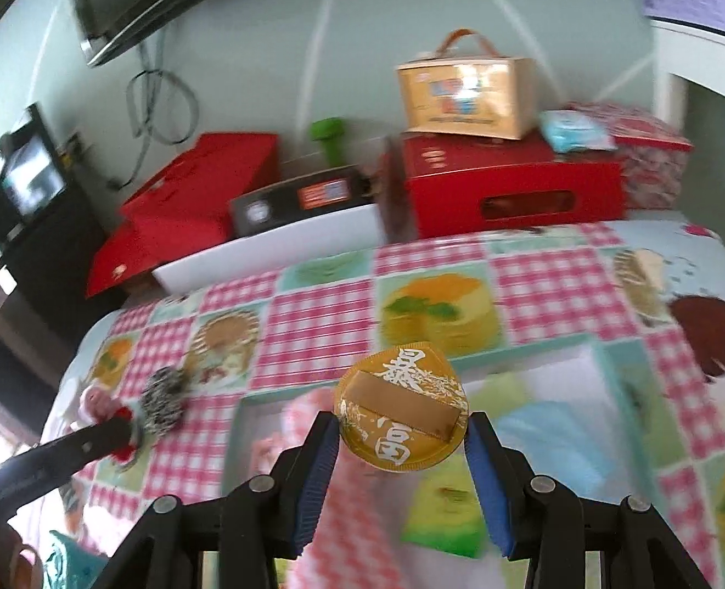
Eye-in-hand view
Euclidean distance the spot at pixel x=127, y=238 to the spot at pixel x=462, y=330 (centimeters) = 71
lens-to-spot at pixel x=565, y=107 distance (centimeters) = 51
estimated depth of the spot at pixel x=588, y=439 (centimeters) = 15
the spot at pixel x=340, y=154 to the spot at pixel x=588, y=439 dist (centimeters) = 64
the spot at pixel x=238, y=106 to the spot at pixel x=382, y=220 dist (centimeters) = 46
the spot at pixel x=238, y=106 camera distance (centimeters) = 61
